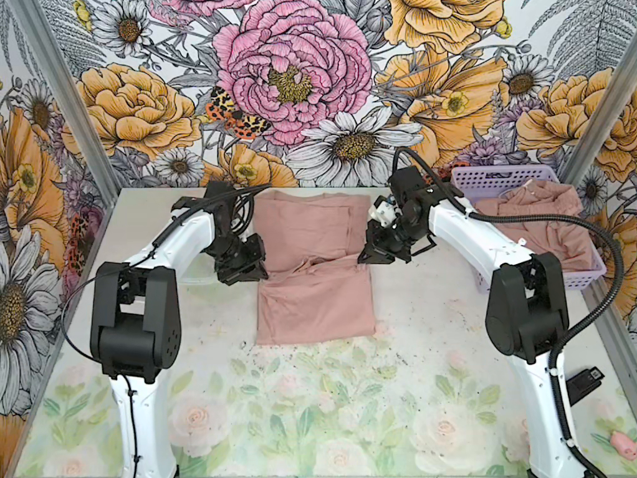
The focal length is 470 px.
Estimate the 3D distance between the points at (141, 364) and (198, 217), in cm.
23.5
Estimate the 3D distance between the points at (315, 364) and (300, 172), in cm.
51.5
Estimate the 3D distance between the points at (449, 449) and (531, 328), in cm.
33.0
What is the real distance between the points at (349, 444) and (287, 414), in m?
0.125
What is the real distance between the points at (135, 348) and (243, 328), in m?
0.436
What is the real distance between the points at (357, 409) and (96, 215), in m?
0.806
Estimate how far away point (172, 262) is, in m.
0.616
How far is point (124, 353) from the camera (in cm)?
56.6
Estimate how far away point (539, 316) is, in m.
0.632
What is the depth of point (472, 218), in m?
0.715
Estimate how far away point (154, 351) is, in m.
0.562
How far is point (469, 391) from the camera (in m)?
0.901
